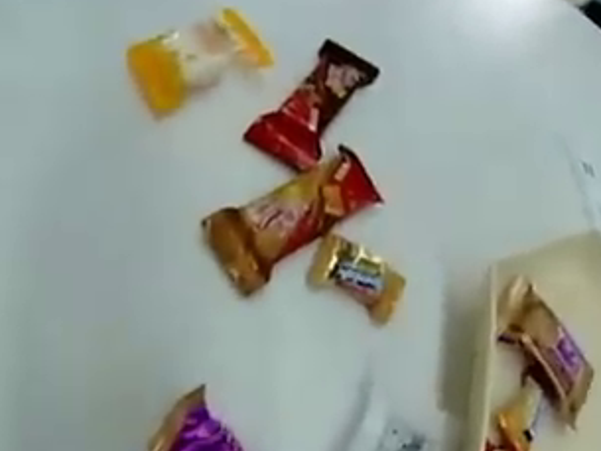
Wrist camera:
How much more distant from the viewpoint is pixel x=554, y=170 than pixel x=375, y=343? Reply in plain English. Compared with pixel x=375, y=343, pixel x=554, y=170 is farther from the lens by 10.8 centimetres.
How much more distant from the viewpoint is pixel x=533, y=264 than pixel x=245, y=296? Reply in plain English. Compared with pixel x=245, y=296, pixel x=533, y=264 is farther from the lens by 4.7 centimetres.
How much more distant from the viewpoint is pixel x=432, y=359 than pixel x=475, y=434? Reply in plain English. Compared with pixel x=475, y=434, pixel x=432, y=359 is farther from the lens by 3.1 centimetres.
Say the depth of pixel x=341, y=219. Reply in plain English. From where the picture was taken, pixel x=341, y=219 is about 19.2 centimetres away.
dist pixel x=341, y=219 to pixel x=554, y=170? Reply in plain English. distance from pixel x=341, y=219 to pixel x=554, y=170 is roughly 21.0 centimetres
